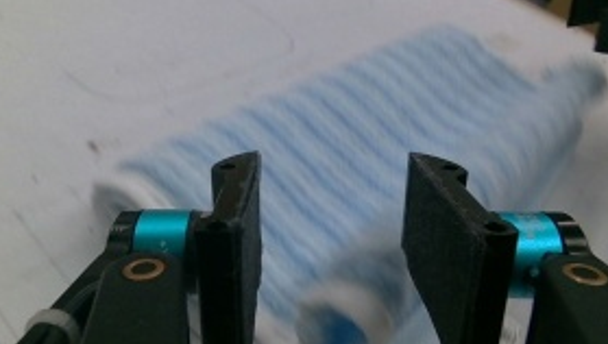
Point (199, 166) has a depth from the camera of 188 millimetres.
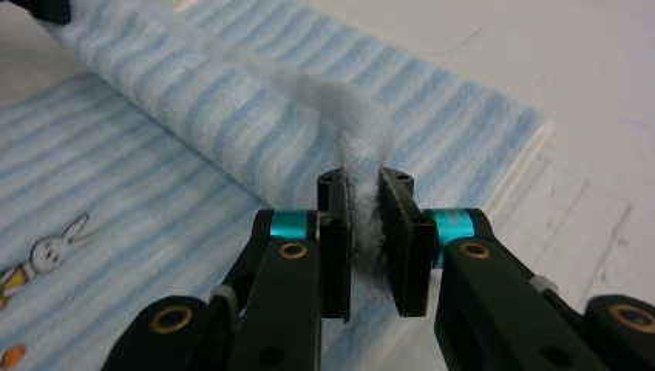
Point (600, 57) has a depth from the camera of 230 millimetres.
